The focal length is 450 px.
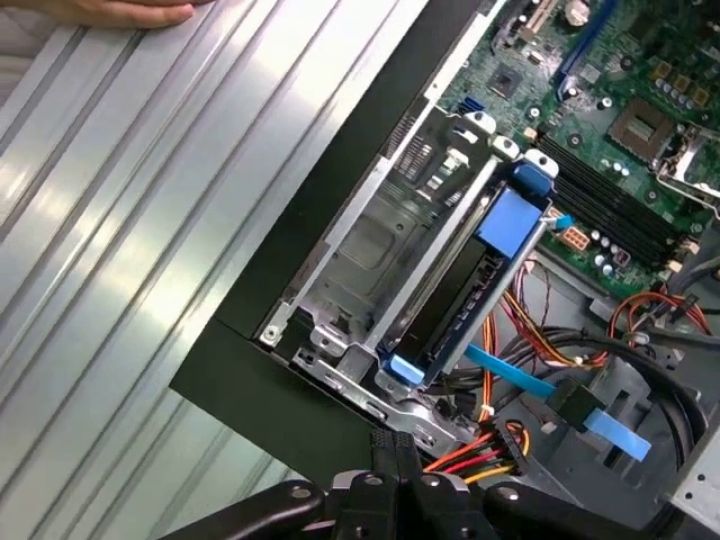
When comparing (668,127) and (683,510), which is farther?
(668,127)

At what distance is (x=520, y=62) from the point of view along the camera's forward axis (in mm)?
342

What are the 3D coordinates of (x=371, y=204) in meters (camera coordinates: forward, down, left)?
(0.354, -0.057, -0.009)

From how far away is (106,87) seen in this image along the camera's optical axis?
0.353 meters

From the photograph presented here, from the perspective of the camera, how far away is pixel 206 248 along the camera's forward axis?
358 mm

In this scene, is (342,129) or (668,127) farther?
(668,127)

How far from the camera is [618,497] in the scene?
0.270m

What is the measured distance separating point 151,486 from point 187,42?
360 millimetres

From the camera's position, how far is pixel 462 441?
187 mm

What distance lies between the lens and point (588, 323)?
1.170ft

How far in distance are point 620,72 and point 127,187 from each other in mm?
400

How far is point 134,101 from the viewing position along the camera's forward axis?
0.354 meters

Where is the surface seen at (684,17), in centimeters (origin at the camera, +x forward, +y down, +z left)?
(34.5, -20.2, -25.4)

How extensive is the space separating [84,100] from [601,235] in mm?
421

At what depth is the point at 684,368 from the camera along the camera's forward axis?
0.284 meters

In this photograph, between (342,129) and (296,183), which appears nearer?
(342,129)

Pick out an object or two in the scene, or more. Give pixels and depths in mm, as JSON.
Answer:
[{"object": "disk", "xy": [456, 307], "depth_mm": 206}]

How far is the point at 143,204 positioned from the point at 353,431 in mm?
271
